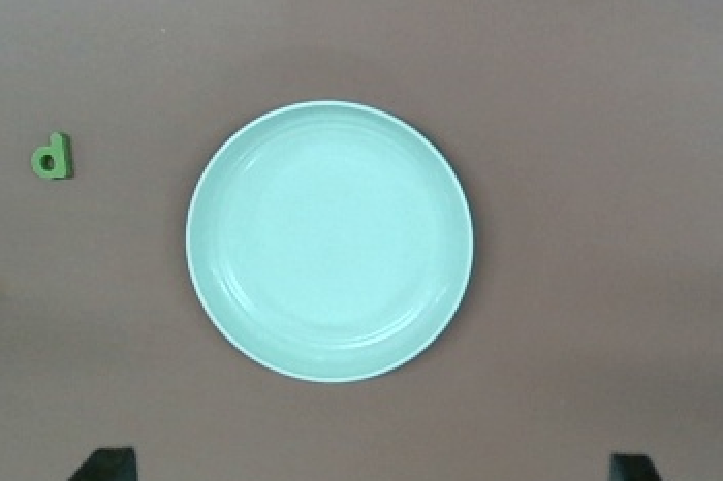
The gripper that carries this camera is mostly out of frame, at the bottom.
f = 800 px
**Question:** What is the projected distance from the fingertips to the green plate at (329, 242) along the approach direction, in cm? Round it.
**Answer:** About 41 centimeters

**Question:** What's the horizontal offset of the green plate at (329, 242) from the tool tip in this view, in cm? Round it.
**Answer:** 6 centimeters left

